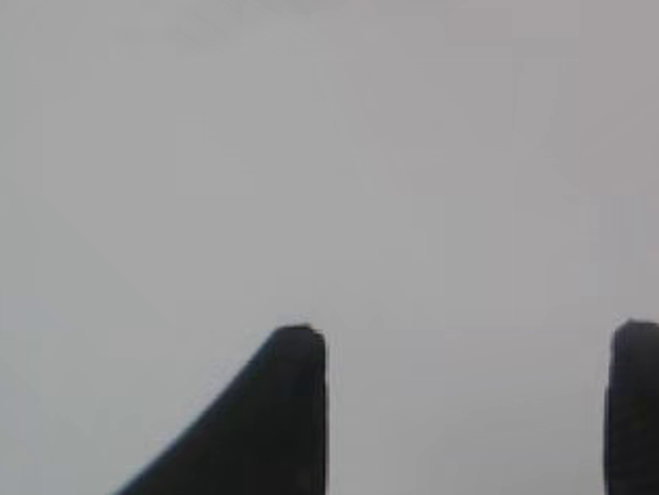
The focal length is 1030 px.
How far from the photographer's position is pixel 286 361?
110 millimetres

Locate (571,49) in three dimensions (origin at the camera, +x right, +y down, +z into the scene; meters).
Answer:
(0.102, -0.083, 0.424)

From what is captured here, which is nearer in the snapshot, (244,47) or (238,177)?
(238,177)

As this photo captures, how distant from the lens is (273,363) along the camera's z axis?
0.11m

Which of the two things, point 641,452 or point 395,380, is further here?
point 395,380

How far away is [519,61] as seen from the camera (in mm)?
426

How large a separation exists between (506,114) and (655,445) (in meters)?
0.33

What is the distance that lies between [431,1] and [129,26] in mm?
140

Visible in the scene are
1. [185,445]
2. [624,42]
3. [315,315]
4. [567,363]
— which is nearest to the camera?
[185,445]

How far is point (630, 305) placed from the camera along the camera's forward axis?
14.32 inches

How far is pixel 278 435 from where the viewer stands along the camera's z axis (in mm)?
97

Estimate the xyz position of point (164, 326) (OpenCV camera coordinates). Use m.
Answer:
(-0.060, 0.028, 0.398)

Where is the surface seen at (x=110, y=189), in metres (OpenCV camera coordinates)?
(-0.089, -0.024, 0.434)

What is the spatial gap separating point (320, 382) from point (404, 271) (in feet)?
0.89

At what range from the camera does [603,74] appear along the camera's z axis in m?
0.41

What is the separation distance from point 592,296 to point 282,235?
0.12 meters

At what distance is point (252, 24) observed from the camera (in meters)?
0.47

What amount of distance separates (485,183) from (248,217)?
0.10 m

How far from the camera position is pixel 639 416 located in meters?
0.10

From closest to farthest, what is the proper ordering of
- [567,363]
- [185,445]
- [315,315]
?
1. [185,445]
2. [567,363]
3. [315,315]

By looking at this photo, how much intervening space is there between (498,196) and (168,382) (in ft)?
0.46

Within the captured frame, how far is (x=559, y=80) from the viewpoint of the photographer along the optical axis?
41.7cm

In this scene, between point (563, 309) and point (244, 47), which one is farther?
point (244, 47)
